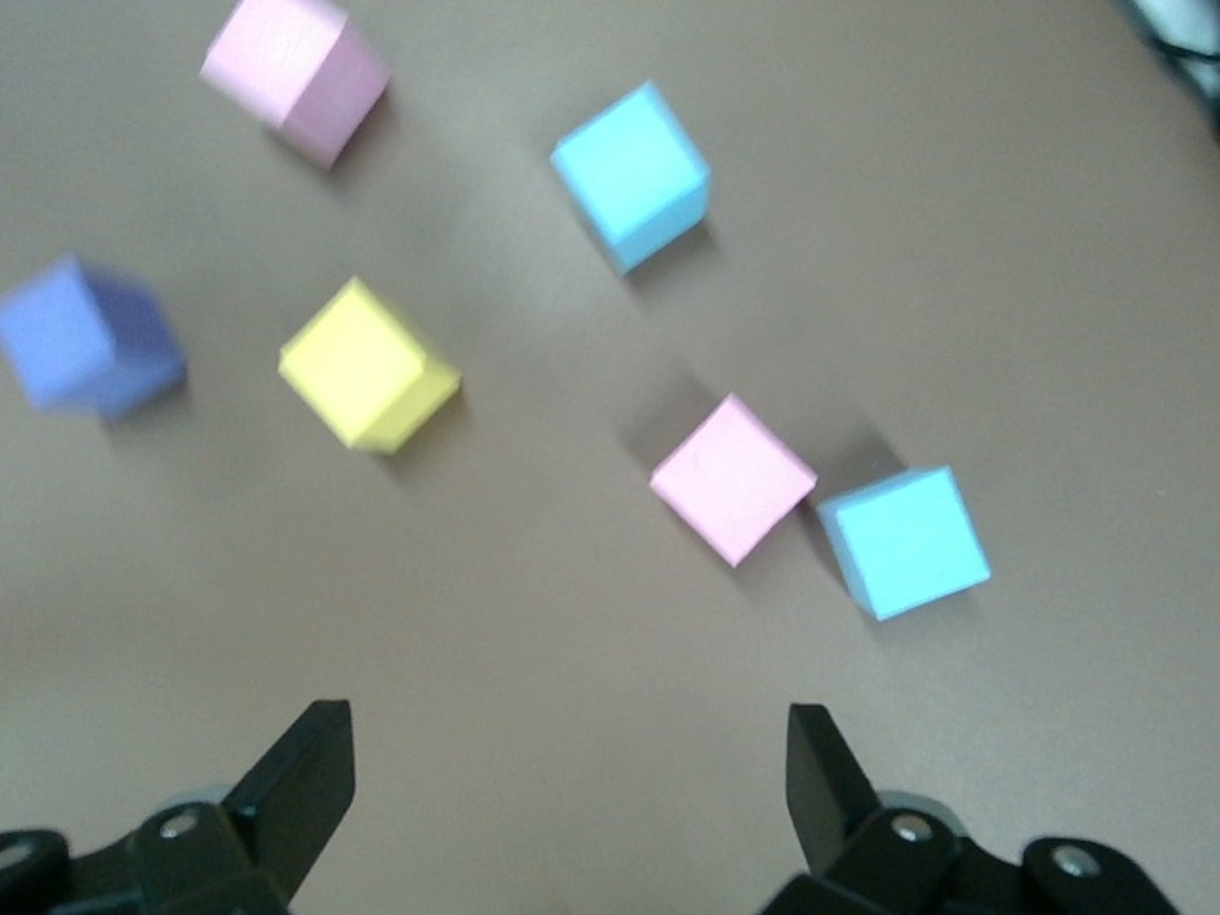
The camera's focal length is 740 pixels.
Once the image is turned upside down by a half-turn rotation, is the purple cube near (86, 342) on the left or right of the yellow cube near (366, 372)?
Right.
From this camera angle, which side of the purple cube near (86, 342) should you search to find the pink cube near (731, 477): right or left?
Right.
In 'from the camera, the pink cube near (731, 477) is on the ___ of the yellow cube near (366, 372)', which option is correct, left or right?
Right.
